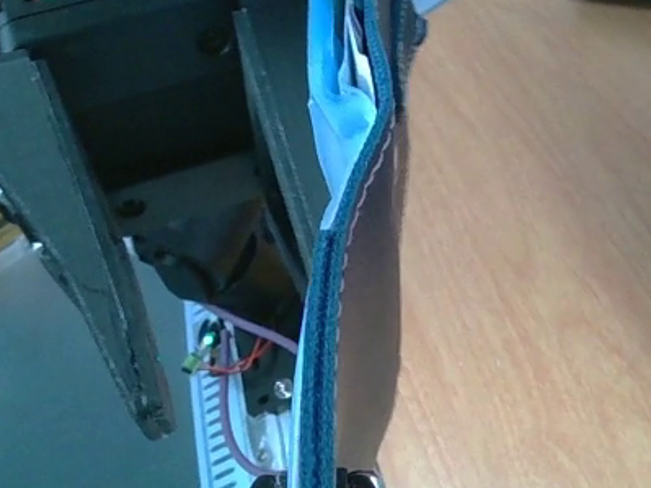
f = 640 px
### farther from camera: the surface at <498, 408> than the surface at <514, 136>? Yes or no?
No

### how much behind the surface at <188, 124> is the surface at <521, 350>
[inches]
9.4 in more distance.

### Identify whichever of the surface at <157, 173> and the surface at <75, 333> lies farther from the camera.
I think the surface at <75, 333>.

### In this picture, how far from the camera is the surface at <206, 389>, in inches?
Around 19.8 in.

